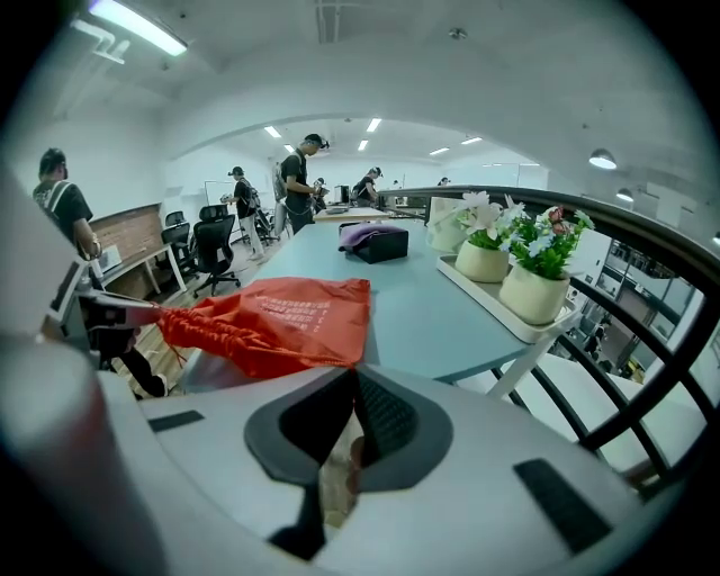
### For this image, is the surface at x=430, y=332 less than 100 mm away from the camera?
Nope

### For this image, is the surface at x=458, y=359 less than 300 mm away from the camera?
Yep

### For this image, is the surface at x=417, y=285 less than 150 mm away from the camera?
Nope

